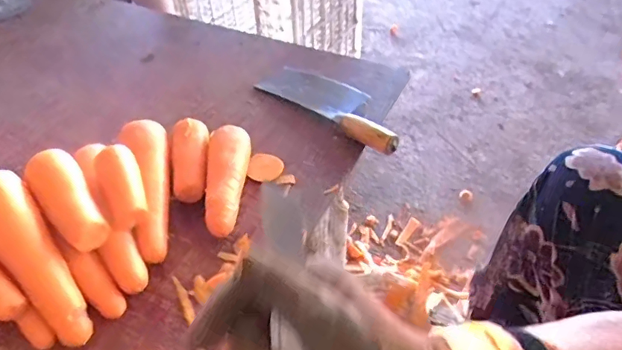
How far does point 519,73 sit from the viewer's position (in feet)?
4.380

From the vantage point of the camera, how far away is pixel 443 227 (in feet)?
3.308

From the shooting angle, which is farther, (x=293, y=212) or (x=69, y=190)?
(x=293, y=212)

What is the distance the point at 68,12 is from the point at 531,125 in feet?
3.550

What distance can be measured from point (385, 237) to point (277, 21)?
0.696 m

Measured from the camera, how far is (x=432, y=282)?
0.910 metres

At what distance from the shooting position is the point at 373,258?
953 mm

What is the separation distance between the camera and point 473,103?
1.257m

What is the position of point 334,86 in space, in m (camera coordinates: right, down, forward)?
(0.036, -0.136, 0.742)

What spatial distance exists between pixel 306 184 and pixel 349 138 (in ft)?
0.317

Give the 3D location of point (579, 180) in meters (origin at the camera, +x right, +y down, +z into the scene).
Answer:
(0.275, 0.006, 0.490)

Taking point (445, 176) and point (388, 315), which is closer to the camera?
point (388, 315)

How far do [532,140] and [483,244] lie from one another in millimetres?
287

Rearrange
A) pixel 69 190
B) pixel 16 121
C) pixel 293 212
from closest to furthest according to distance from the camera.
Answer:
pixel 69 190, pixel 293 212, pixel 16 121

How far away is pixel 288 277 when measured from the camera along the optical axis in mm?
253

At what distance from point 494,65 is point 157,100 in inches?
38.84

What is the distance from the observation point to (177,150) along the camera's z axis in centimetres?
61.2

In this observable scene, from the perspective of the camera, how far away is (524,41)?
4.655 ft

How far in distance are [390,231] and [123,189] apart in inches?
23.91

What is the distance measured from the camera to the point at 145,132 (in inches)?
24.31

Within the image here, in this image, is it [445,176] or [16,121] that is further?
[445,176]

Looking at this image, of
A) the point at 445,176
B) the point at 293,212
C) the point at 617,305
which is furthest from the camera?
the point at 445,176

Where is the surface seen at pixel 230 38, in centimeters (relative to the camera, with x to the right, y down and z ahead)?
(-14.9, -25.3, 88.8)
